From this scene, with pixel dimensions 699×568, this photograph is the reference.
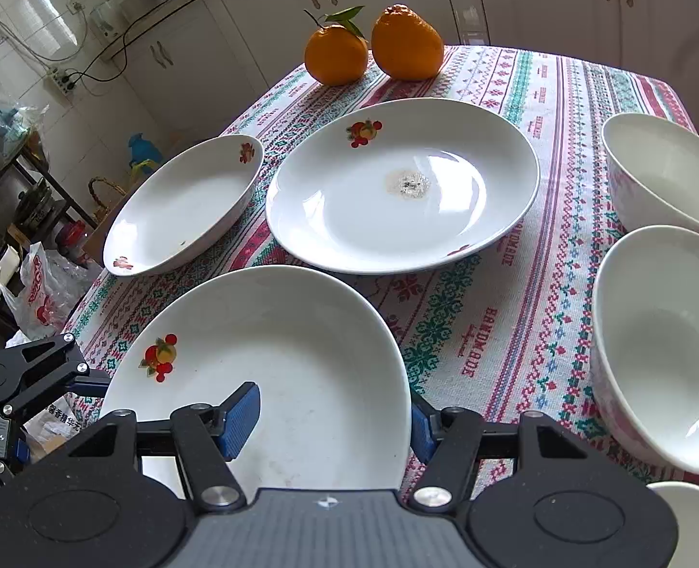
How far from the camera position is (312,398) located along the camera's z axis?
15.5 cm

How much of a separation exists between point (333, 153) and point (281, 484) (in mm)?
239

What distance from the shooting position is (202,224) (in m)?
0.300

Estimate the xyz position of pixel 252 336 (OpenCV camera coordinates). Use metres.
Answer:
(-0.050, 0.027, 0.181)

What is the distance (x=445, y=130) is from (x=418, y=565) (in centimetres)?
27.9

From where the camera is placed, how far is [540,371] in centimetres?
15.3

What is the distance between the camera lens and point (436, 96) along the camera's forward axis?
12.90 inches

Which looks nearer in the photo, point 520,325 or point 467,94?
point 520,325

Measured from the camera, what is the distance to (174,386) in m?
0.175

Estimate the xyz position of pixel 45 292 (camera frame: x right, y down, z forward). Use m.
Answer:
(-0.998, 0.009, 0.874)

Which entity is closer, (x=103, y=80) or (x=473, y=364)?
(x=473, y=364)

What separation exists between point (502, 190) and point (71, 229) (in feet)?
5.311

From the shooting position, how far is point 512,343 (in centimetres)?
16.6

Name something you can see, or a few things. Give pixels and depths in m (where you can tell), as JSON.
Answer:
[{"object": "deep dish", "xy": [185, 205], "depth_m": 0.330}, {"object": "patterned cloth", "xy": [475, 330], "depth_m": 0.176}, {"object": "shelf", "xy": [11, 219]}]

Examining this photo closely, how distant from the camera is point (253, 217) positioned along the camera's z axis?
0.939 feet

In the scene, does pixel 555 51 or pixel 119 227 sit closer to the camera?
pixel 119 227

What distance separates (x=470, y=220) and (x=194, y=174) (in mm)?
286

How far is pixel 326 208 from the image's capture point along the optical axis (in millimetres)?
256
